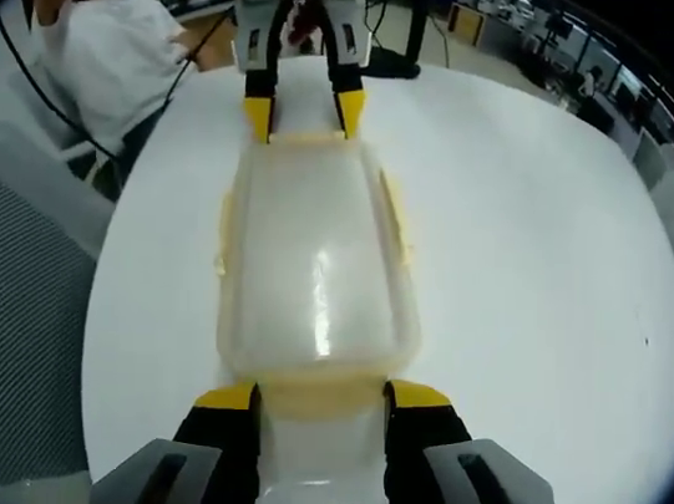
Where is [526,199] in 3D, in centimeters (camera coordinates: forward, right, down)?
(21.0, 19.0, -5.3)

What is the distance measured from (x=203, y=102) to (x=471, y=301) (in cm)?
35.0

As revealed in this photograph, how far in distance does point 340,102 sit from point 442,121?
0.467 ft

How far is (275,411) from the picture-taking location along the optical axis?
0.386 feet

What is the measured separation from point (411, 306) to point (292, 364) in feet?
0.255

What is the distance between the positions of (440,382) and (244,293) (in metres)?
0.129

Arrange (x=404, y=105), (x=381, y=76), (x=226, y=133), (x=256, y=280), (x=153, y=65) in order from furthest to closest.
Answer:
(x=153, y=65), (x=381, y=76), (x=404, y=105), (x=226, y=133), (x=256, y=280)

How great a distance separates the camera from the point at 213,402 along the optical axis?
7.8 centimetres

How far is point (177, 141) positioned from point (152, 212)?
0.311ft

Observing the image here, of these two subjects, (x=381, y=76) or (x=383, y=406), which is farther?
(x=381, y=76)

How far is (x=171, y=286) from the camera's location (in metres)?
0.150

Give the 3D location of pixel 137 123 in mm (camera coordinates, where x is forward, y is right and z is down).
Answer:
(434, -462, -311)

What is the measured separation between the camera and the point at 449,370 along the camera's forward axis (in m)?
0.137

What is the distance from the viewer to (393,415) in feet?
0.258

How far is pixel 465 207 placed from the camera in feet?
0.644

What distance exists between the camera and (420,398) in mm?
87

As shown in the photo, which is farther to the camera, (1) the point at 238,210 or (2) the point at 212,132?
(2) the point at 212,132

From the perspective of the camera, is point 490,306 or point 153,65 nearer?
point 490,306

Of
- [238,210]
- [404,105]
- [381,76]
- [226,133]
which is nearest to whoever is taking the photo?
[238,210]

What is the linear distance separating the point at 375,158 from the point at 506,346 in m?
0.177

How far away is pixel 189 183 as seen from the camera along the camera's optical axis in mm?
192

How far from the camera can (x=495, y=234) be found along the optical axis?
0.186 metres

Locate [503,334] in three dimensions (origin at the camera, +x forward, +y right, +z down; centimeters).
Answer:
(14.8, 11.5, 5.5)
